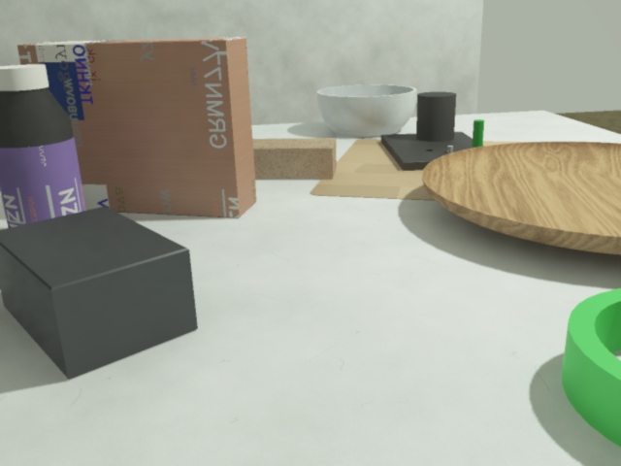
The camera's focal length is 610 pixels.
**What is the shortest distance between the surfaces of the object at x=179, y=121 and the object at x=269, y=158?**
About 0.06 m

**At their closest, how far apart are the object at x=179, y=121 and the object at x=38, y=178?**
About 0.03 m

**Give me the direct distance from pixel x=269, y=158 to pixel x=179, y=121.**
About 0.12 m

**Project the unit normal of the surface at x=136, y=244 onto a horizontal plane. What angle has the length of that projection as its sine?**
About 0°

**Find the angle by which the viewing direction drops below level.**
About 20°

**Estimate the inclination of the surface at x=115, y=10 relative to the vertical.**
About 0°

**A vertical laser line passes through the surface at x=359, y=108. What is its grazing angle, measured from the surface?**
About 6°

